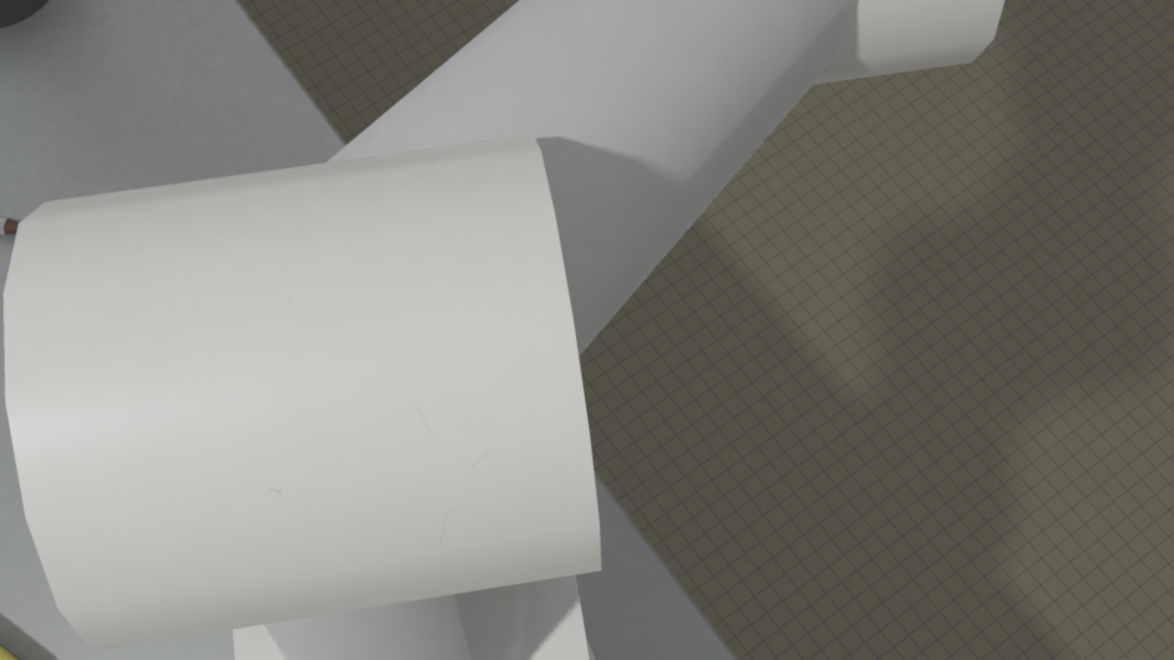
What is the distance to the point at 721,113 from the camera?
40.5cm

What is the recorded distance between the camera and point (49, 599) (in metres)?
0.721

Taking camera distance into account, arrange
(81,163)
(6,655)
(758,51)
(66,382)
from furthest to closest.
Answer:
(81,163), (6,655), (758,51), (66,382)

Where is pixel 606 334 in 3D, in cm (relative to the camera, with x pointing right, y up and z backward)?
(2.1, -0.4, -154.2)

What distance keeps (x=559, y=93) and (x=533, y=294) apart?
8.6cm

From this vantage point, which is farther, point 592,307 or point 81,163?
point 81,163

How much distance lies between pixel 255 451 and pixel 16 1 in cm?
62.8

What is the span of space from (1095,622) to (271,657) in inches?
44.73

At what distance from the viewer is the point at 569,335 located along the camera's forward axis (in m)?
0.302

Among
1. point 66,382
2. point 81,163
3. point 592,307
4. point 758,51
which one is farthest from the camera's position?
point 81,163

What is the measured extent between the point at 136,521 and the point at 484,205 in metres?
0.097

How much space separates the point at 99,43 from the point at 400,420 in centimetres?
62.2

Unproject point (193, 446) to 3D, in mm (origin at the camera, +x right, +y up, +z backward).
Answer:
(-80, -24, -297)

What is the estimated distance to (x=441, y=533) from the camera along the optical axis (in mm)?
311

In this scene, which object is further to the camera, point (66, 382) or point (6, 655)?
point (6, 655)

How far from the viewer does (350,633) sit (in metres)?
0.382

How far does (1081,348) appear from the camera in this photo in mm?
1540

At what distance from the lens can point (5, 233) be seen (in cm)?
79.0

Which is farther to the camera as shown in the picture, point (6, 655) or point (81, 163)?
point (81, 163)

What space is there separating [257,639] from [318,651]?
0.093 meters

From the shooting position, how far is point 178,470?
0.975ft

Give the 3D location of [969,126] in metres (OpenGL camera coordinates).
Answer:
(0.427, 0.227, -1.641)

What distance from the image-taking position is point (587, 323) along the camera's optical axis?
369 mm
